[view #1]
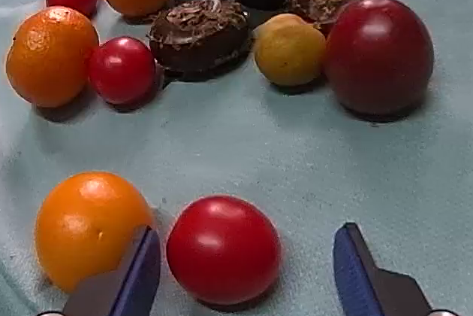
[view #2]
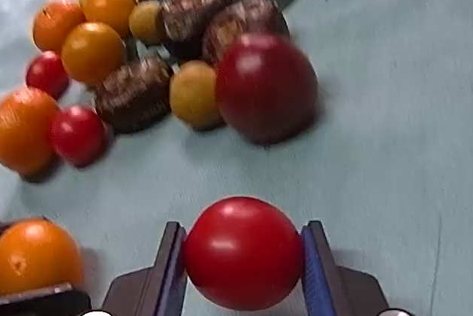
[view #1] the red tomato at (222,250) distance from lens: 11.4 cm.
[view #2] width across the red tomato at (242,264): 3.1 cm.
